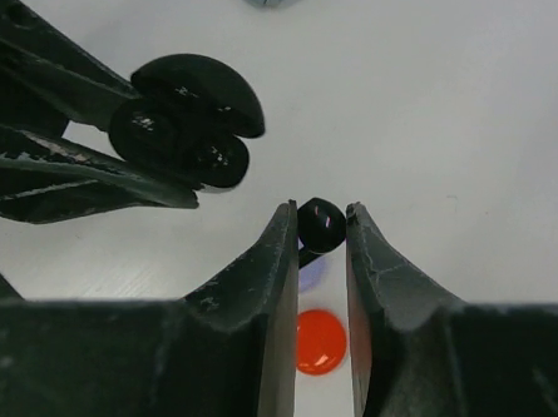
Query: Please report the distance between the lens and the tiny black earbud at (321,222). (in m) Return JSON.
Result: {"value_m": 0.138}
